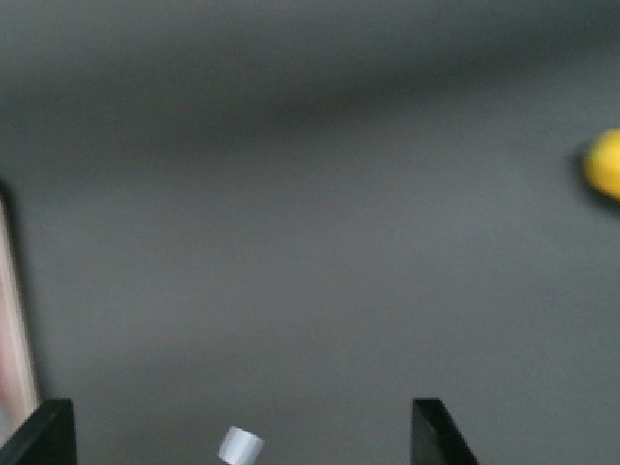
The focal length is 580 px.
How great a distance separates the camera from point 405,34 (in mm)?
451

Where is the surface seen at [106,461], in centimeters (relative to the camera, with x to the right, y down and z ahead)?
(-16.4, 18.4, 45.5)

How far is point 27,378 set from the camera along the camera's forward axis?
1.479ft

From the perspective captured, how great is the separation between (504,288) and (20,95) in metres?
0.42

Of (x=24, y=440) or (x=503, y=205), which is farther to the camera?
(x=503, y=205)

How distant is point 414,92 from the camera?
1.486ft

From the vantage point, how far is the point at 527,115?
0.46 m

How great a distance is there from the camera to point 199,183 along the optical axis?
17.73 inches

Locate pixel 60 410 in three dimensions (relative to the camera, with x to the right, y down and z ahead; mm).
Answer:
(-58, 42, 131)

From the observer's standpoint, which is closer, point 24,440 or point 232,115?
point 24,440

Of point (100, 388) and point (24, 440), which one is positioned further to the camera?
point (100, 388)

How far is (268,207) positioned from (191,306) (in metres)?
0.10

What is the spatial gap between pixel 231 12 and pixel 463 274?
27.6cm

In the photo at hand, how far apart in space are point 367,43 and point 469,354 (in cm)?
25.7

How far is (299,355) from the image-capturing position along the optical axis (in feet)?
1.50

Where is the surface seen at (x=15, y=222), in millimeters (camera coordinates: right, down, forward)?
(-239, -8, 448)

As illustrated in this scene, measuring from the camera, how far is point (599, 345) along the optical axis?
0.46m

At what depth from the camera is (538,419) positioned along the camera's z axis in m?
0.46

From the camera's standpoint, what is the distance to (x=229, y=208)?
1.481 feet

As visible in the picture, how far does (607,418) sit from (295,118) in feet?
1.11

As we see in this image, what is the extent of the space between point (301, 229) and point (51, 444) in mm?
337
